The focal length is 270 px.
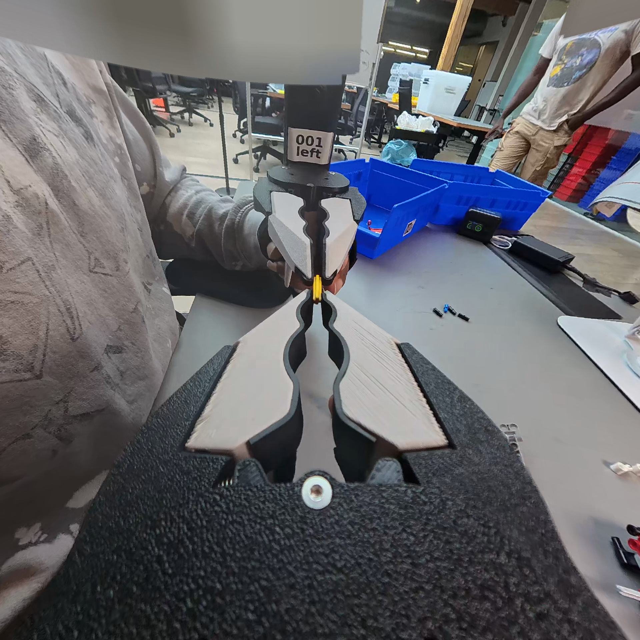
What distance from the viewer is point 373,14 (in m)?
1.807

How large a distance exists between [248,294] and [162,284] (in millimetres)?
96

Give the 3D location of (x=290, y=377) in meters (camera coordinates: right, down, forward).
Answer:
(-0.009, 0.018, 0.082)

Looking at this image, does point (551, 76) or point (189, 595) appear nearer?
point (189, 595)

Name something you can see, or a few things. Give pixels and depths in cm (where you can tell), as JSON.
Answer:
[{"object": "person", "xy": [554, 104], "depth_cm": 174.9}, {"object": "pin", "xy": [316, 288]}]

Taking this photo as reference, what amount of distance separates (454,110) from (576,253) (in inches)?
102.78

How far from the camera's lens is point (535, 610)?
0.039m

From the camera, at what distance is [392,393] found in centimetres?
7.7

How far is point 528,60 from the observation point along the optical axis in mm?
4436

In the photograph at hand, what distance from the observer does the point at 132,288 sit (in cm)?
22.2

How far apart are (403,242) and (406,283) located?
163mm

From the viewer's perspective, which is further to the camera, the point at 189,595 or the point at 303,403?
the point at 303,403

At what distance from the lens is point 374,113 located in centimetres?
479.2

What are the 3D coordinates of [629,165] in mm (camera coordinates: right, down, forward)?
(3977, -1985, 3451)

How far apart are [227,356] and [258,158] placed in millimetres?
3744

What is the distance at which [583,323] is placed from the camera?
42.1cm

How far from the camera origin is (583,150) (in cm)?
391.0

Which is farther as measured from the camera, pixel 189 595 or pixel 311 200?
pixel 311 200
